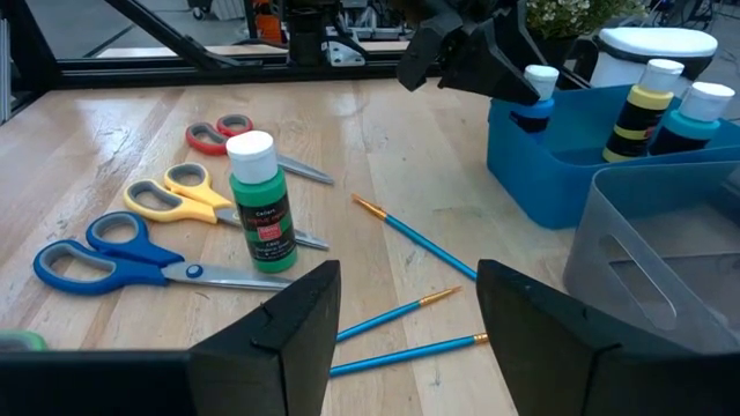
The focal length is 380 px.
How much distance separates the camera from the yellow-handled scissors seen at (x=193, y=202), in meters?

0.315 m

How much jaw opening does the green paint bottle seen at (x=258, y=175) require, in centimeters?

3.2 cm

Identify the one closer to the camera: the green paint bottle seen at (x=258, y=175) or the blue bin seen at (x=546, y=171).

the green paint bottle

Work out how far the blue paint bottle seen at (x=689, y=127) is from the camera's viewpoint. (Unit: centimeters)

29.1 cm

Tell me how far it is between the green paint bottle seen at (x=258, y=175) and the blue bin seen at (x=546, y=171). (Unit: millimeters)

207 mm

